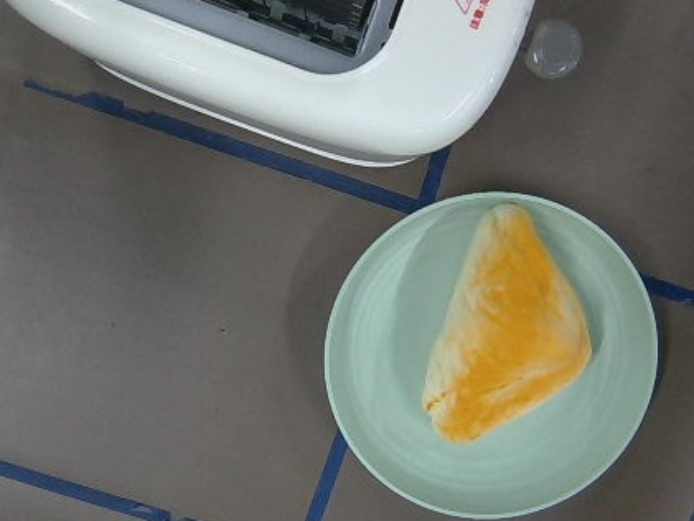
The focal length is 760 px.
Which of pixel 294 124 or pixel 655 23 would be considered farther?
pixel 655 23

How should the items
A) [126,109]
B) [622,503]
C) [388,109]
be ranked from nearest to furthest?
[388,109]
[126,109]
[622,503]

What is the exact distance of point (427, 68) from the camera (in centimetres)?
30.2

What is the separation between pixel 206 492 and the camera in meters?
0.48

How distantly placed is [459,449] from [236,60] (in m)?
0.29

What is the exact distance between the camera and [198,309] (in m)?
0.47

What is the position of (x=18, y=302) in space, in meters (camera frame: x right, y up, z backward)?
(-0.201, -0.026, -0.463)

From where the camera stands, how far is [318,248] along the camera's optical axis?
1.525 ft

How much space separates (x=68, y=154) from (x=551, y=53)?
11.24 inches

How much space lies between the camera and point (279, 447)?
1.568 feet

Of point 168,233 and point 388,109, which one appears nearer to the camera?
point 388,109

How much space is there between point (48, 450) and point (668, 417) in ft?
1.28

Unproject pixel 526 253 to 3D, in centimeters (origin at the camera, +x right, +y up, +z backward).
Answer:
(10.1, 0.4, -43.2)

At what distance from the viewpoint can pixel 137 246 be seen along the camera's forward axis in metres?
0.46

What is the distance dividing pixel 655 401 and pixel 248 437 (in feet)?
0.84

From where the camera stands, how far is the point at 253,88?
301mm

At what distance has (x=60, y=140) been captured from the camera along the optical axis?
45.3 cm

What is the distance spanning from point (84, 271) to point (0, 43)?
14.2 cm

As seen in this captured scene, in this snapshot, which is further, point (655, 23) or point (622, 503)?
point (622, 503)

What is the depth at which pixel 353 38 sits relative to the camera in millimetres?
348

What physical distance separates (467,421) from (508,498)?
2.60 inches

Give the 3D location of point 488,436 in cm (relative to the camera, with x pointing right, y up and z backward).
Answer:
(8.8, -11.0, -47.5)

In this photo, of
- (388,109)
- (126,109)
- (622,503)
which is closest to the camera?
(388,109)
